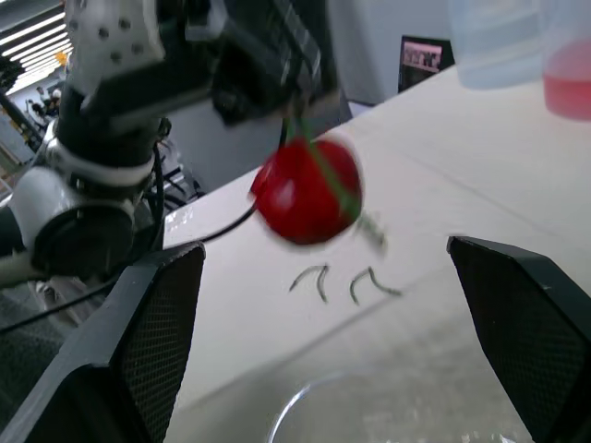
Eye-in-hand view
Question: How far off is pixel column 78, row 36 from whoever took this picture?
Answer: about 174 mm

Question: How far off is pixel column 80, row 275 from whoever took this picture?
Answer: about 252 mm

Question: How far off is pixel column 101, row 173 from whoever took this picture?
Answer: about 227 mm

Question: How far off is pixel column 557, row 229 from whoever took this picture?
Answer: about 322 mm

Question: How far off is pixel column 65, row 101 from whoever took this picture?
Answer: about 207 mm

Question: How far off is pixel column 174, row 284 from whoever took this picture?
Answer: about 77 mm

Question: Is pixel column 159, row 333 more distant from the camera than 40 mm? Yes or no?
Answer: yes

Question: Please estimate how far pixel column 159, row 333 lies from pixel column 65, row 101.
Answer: about 197 mm

